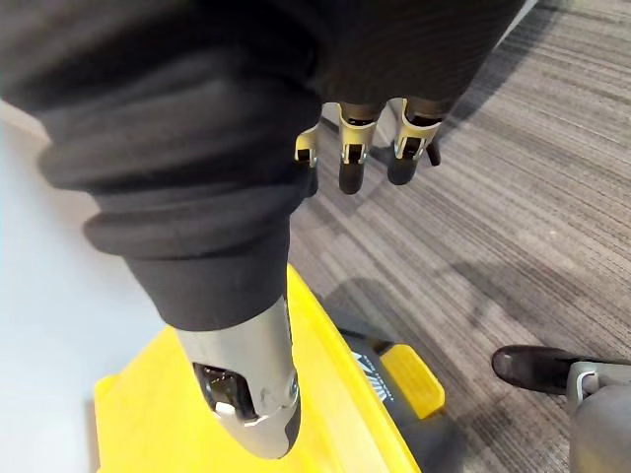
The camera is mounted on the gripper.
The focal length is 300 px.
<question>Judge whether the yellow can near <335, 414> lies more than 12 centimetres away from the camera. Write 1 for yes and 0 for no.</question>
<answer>1</answer>
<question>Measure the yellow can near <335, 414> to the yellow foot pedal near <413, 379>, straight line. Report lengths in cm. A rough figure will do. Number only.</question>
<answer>36</answer>
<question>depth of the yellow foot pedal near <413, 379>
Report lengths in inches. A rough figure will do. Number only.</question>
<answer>20</answer>
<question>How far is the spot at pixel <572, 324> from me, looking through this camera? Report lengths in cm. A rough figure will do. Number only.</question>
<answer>47</answer>
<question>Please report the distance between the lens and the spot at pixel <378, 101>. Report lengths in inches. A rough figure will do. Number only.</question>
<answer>3</answer>
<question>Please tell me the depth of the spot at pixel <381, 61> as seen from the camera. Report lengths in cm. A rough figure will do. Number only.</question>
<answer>6</answer>
